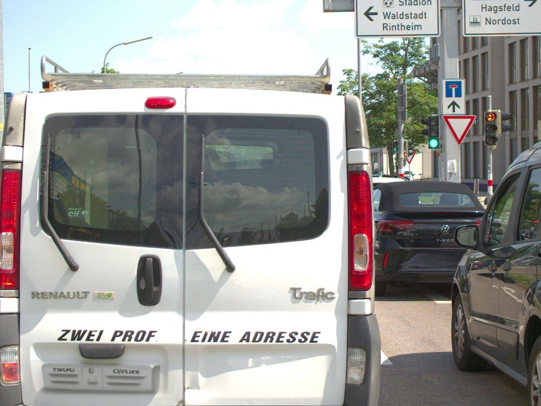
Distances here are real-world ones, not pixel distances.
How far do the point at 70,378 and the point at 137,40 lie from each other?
62.7m

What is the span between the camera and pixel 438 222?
14.5 m

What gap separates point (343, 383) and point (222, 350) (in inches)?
22.5

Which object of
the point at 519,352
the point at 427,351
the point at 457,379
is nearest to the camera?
the point at 519,352

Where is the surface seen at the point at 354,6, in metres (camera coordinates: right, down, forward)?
(2.07, -4.77, 28.45)

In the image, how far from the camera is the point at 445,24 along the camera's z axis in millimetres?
28485

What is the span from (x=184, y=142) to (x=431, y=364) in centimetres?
511

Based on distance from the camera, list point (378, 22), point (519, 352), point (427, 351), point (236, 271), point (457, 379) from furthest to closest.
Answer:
1. point (378, 22)
2. point (427, 351)
3. point (457, 379)
4. point (519, 352)
5. point (236, 271)

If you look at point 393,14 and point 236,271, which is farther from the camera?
point 393,14

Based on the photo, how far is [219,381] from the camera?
5265 millimetres

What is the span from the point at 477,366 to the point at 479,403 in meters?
0.92

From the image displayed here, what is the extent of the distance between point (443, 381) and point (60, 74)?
14.3 feet

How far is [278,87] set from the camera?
5442mm

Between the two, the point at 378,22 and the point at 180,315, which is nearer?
the point at 180,315

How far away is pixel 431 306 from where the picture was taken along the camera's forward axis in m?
14.3

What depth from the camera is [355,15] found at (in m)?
28.4

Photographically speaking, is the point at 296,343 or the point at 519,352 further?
the point at 519,352

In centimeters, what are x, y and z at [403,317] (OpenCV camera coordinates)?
(151, 129, 1319)

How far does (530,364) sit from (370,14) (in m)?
22.1

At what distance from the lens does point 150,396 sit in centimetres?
527

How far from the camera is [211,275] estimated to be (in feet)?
17.2

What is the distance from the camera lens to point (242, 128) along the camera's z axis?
17.3ft

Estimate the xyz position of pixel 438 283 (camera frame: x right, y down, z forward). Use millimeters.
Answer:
(2128, 1016, 14733)
